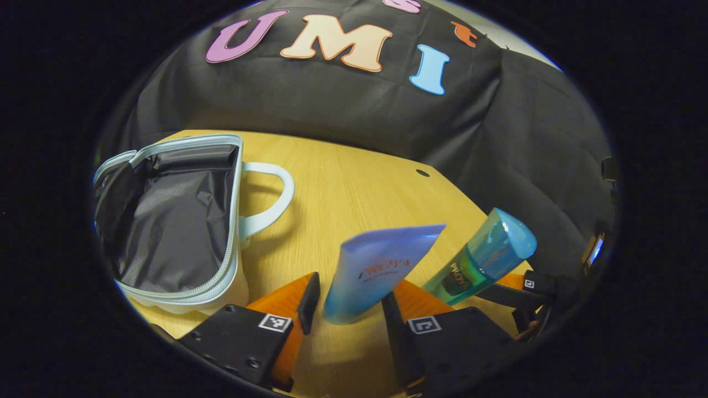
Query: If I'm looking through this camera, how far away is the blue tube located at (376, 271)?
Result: Measured from the camera, the blue tube located at (376, 271) is 71 millimetres away.
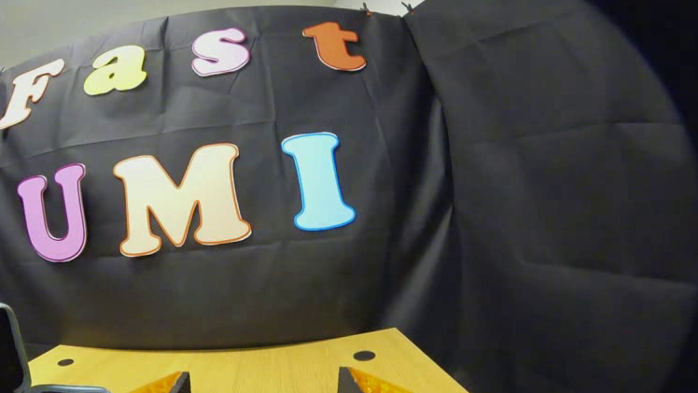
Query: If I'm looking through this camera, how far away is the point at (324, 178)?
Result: Measured from the camera, the point at (324, 178) is 836 millimetres away.
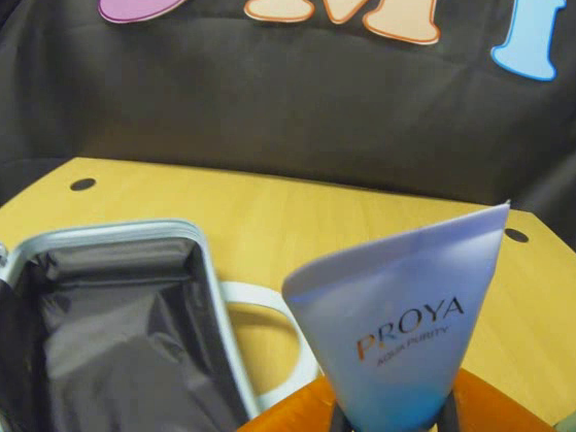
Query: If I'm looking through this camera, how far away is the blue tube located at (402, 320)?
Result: Measured from the camera, the blue tube located at (402, 320) is 67 millimetres away.
